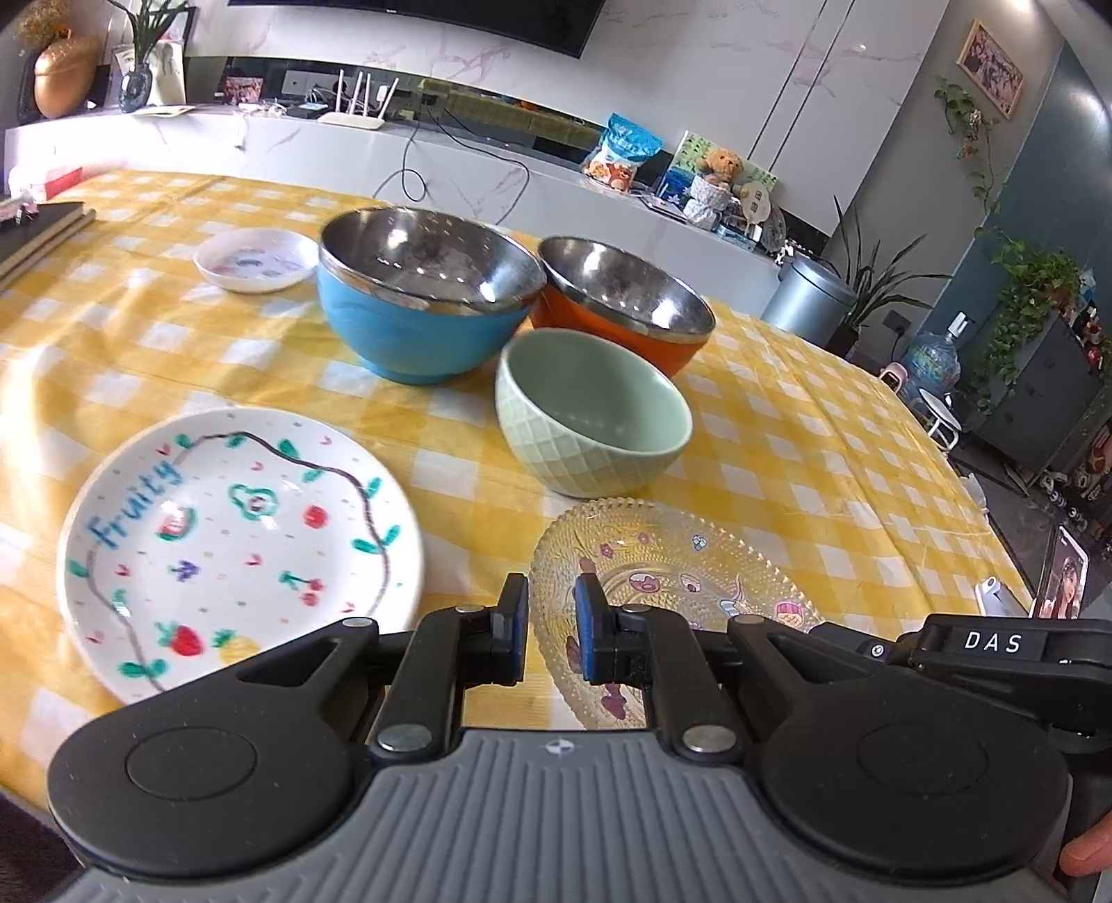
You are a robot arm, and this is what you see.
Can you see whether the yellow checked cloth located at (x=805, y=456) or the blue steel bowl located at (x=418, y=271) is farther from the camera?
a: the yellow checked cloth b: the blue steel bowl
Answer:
a
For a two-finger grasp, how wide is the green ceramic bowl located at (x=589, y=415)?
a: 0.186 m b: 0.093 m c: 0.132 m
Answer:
b
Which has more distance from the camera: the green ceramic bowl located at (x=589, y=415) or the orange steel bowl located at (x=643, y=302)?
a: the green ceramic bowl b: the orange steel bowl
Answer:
b
